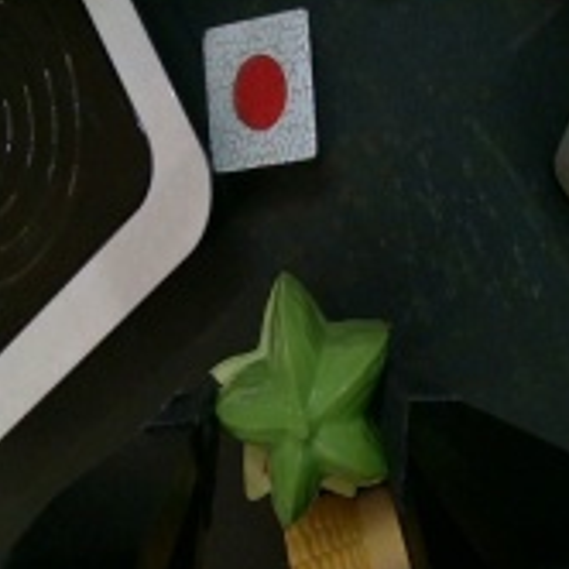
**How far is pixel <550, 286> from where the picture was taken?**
Around 0.193 metres.

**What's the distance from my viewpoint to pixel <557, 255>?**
Around 0.192 metres.

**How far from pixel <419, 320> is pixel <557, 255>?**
Around 0.050 metres.

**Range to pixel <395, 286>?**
Around 0.202 metres.

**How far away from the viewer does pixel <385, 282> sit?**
Around 0.203 metres.

